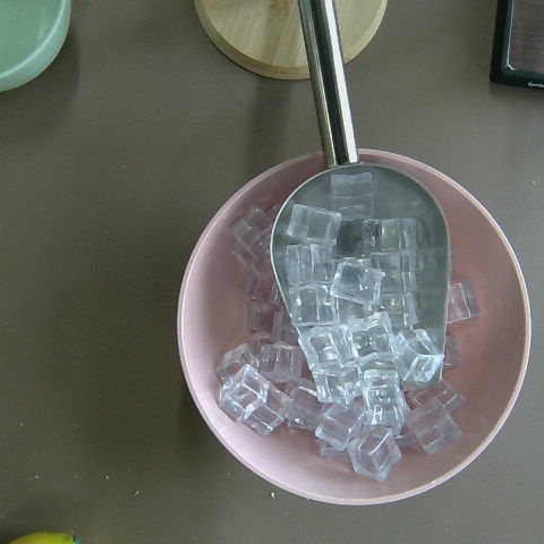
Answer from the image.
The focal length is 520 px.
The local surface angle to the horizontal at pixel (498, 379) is 80 deg.
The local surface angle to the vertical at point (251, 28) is 89 deg.
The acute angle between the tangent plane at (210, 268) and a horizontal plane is 73 deg.
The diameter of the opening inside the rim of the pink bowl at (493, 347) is 19.1 centimeters.
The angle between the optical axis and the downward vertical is 5 deg.
